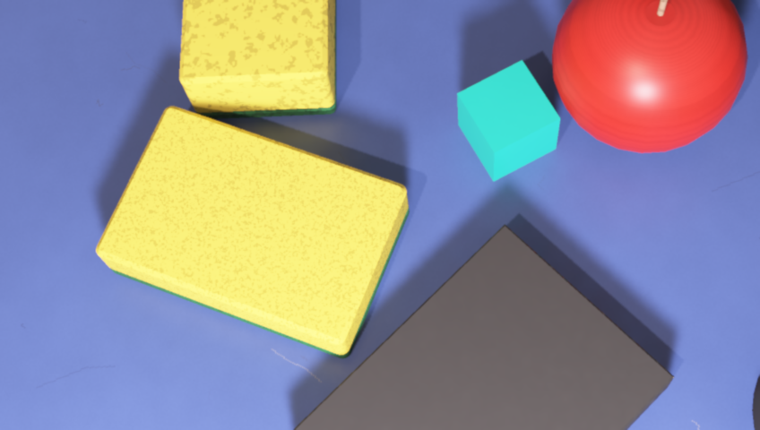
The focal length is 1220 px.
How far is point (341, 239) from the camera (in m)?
0.488
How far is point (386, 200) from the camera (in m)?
0.493
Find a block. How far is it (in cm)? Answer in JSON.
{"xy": [507, 120], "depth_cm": 49.6}
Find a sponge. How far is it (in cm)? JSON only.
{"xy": [256, 230], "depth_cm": 49.2}
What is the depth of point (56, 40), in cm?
56.0
